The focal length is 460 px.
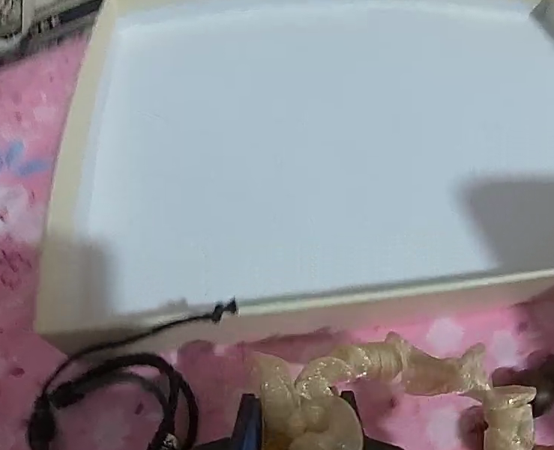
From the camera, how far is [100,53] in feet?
0.843

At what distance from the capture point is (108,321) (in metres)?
0.150

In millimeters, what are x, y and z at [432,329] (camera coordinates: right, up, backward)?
(63, -41, -177)

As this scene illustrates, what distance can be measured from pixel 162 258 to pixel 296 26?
0.606ft

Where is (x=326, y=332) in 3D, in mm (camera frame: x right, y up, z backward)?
(19, -42, -178)

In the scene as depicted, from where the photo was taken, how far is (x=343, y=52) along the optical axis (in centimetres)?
27.5

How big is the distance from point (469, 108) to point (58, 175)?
21.9 centimetres

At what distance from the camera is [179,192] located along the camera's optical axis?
21.8cm

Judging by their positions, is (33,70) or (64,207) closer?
(64,207)

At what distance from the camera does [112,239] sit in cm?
20.6

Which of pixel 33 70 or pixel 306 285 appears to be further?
pixel 33 70

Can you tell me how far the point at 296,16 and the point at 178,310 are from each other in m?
0.219

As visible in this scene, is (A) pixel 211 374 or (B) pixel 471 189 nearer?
(A) pixel 211 374

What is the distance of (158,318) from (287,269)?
0.209 ft

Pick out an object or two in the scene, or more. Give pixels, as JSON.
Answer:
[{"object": "black braided cord bracelet", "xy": [109, 431]}]

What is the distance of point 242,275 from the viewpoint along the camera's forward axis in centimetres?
19.3

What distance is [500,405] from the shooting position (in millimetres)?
108

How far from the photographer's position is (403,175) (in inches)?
8.68
